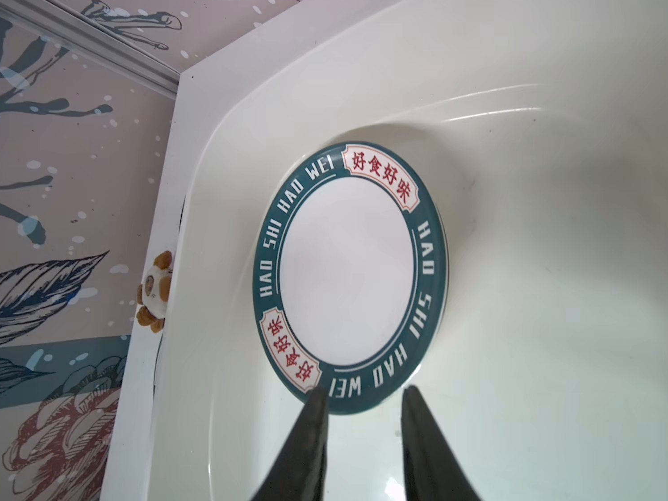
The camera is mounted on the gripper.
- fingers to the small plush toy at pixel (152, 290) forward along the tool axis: 26.5 cm
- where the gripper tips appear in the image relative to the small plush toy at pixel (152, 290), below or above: Below
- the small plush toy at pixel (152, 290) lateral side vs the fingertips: Left
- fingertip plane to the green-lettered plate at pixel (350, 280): 12.3 cm
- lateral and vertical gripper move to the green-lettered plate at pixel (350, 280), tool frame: 0.8 cm left, 4.6 cm down
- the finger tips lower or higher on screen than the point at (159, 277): Lower
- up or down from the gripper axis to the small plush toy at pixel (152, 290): Down
